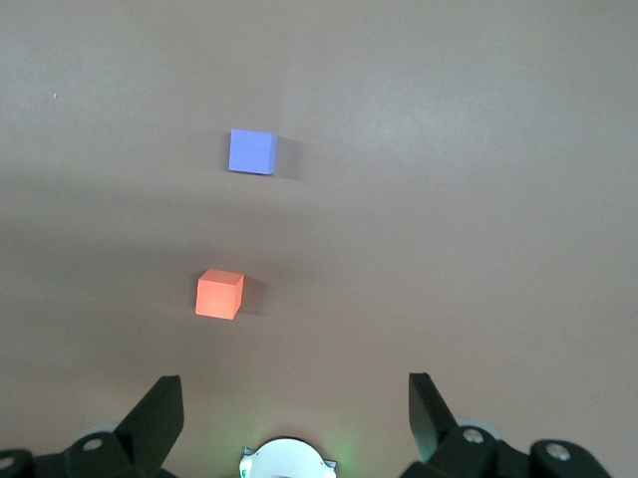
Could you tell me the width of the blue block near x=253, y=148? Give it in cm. Just about 6.5cm.
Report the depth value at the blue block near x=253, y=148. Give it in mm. 562mm.
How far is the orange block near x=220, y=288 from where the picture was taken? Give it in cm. Close to 62.0cm.
